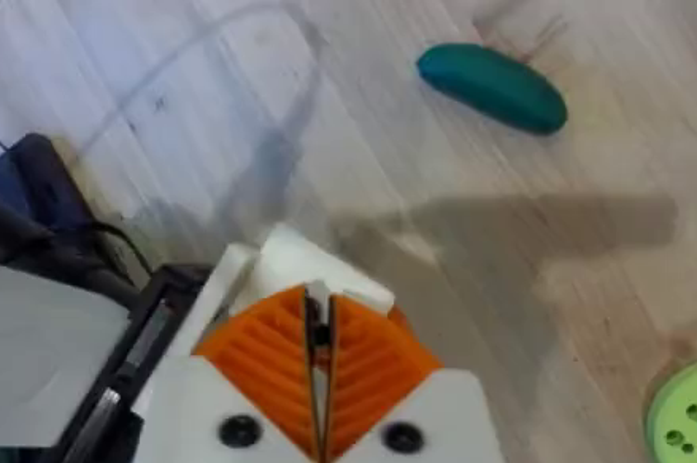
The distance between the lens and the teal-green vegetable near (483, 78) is 0.33 metres.
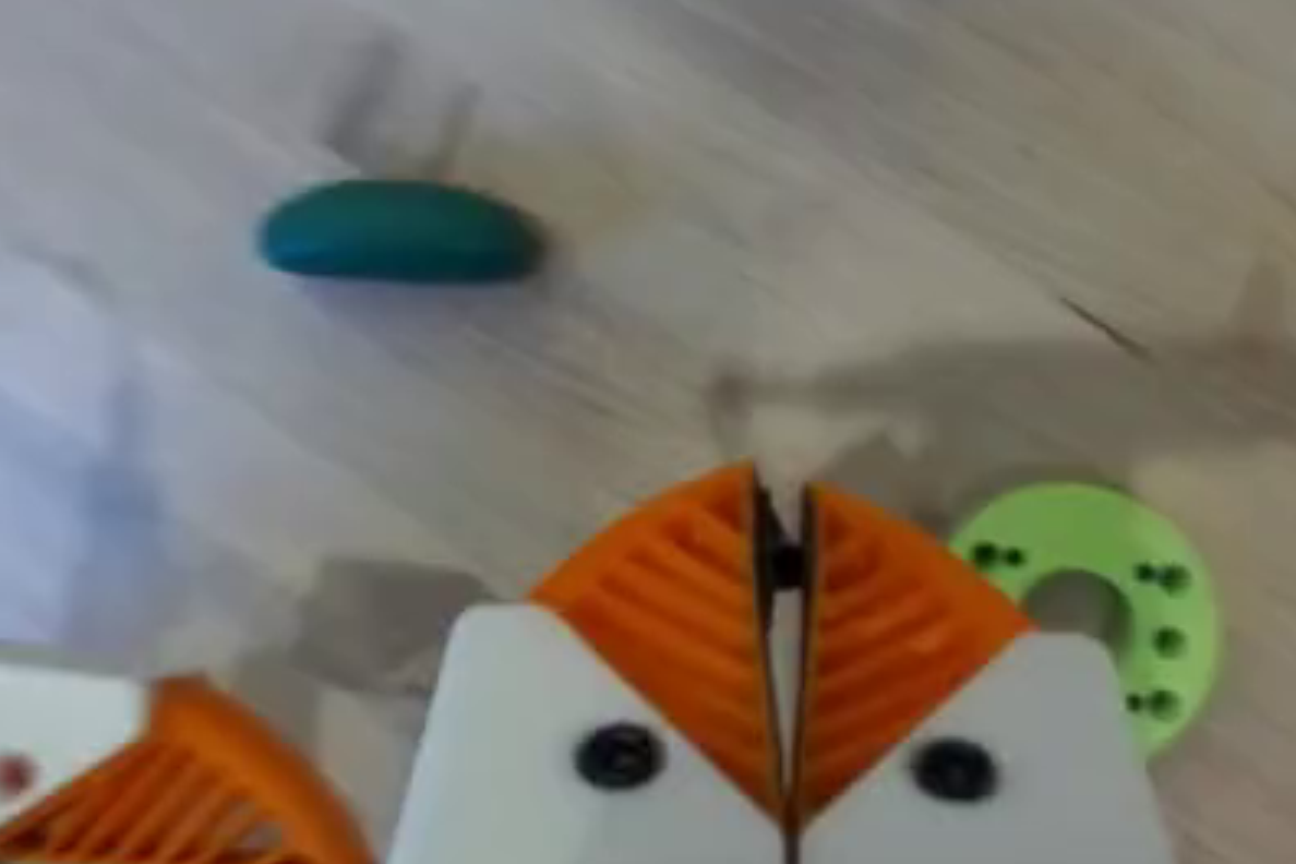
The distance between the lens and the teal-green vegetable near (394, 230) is 0.37 metres.
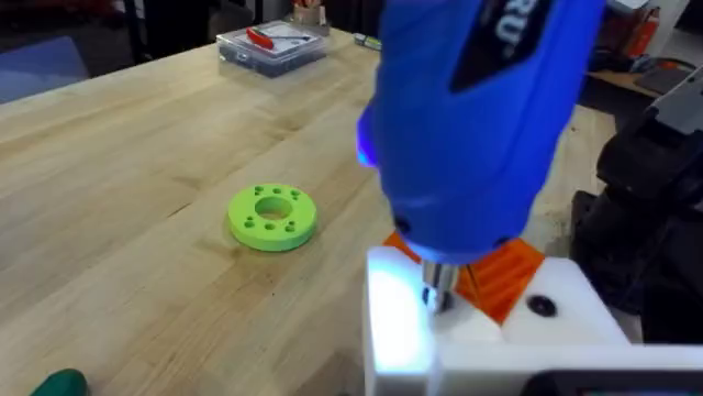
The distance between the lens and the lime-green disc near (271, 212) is 0.42 metres.
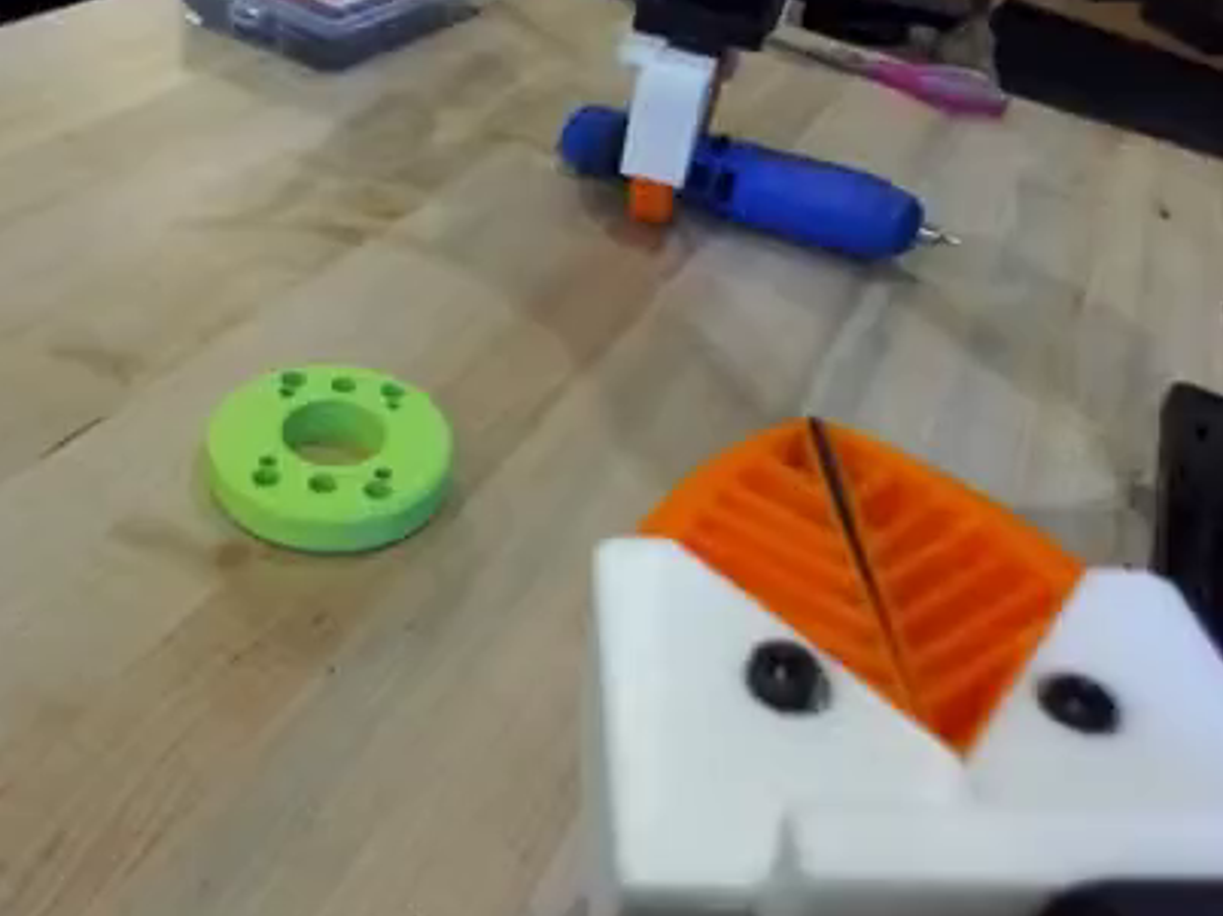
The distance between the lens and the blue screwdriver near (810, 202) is 0.59 metres.
